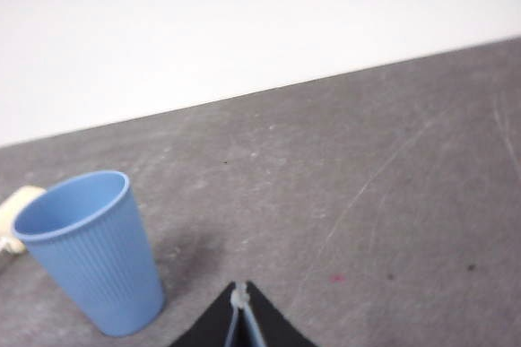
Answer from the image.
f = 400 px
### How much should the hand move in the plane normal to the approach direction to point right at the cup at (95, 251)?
left 9.3cm / down 4.5cm

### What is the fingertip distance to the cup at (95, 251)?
15.8cm

